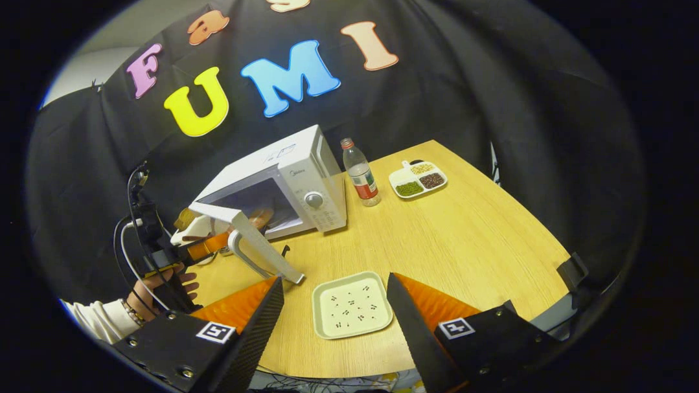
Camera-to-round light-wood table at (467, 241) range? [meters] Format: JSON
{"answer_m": 0.368}
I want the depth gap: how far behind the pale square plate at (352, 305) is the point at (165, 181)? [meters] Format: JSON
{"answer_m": 0.391}
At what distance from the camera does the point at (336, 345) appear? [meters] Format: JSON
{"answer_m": 0.274}
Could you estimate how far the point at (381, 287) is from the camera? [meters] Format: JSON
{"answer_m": 0.352}
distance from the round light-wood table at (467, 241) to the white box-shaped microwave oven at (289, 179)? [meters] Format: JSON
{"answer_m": 0.413}
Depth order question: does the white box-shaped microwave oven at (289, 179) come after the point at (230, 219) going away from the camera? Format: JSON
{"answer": true}
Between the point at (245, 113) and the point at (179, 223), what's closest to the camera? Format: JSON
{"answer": "point at (179, 223)"}
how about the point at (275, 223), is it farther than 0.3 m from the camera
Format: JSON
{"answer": true}
